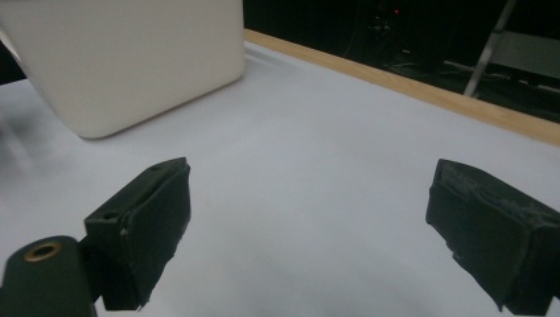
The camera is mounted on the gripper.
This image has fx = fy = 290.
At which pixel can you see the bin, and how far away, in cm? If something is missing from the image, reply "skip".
(132,53), 29.1 cm
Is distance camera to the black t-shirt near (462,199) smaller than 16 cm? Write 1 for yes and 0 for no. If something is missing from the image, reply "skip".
skip
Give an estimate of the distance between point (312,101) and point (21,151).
about 34.0 cm
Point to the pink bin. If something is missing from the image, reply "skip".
skip
